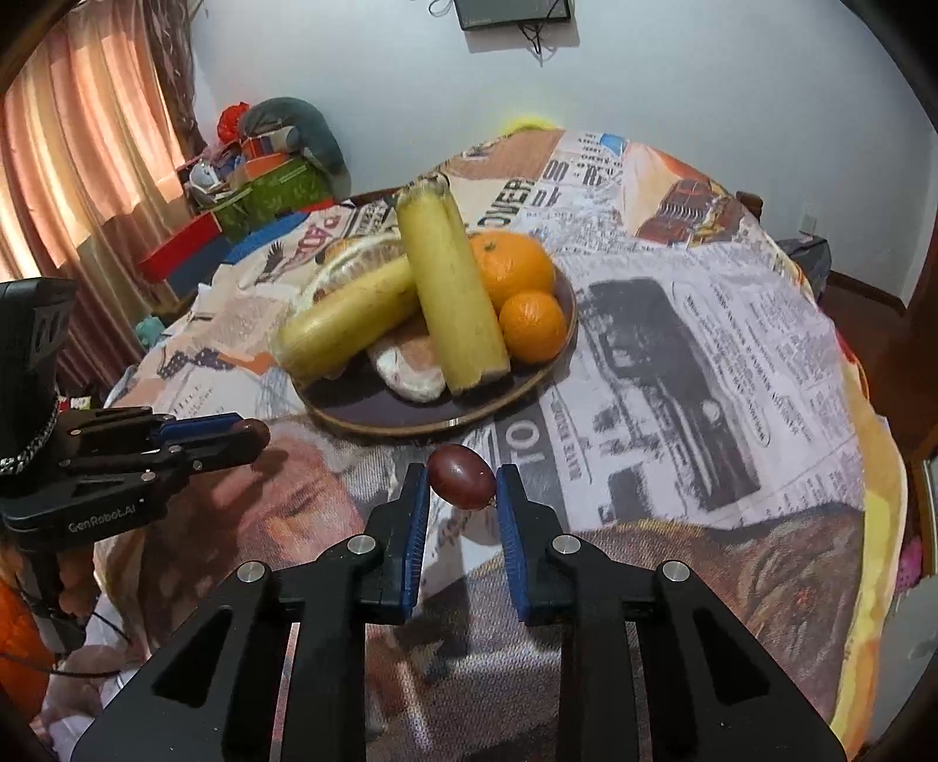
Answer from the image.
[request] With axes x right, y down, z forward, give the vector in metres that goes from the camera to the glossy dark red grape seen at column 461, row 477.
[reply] (0.001, 0.029, 0.115)
